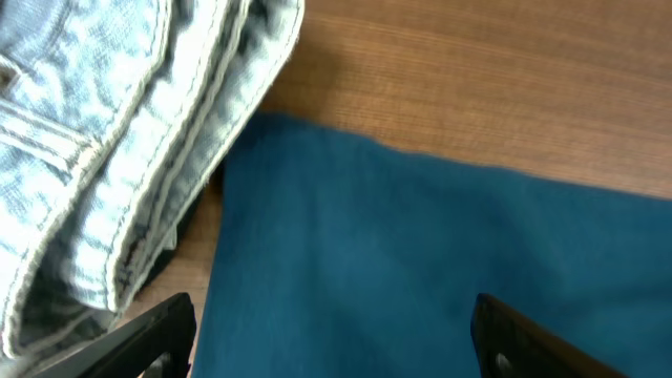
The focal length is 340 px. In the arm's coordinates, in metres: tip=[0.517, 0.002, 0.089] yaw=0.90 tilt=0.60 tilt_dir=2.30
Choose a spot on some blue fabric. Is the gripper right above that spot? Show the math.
Blue fabric: pixel (374, 232)
Spot straight below the gripper: (313, 273)
Gap right in the image ≈ 0.035 m
Gap up in the image ≈ 0.024 m
Image right, in the arm's axes = (cos(yaw), sin(yaw)) = (cos(0.90), sin(0.90)) = (0.622, 0.783)
Image up, in the arm's axes = (-sin(yaw), cos(yaw)) = (-0.783, 0.622)
Move = gap right · image right + gap up · image up = 0.035 · (0.622, 0.783) + 0.024 · (-0.783, 0.622) = (0.003, 0.042) m
Goal = tip + move = (0.517, 0.002) + (0.003, 0.042) = (0.520, 0.044) m
Length of the move = √(0.003² + 0.042²) = 0.042 m
Lined up (within 0.02 m)? 0.042 ≥ 0.02, so no
